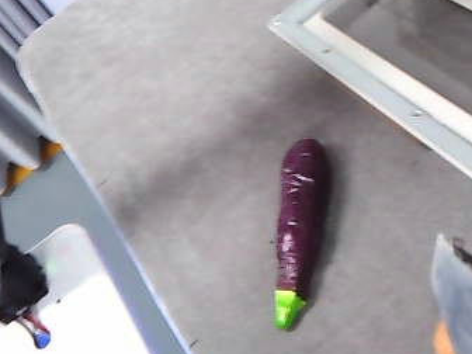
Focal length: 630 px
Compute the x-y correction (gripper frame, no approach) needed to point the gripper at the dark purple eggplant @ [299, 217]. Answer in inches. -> right: 2.5 in and down: 7.2 in
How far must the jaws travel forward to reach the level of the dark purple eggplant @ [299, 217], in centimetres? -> 36.2 cm
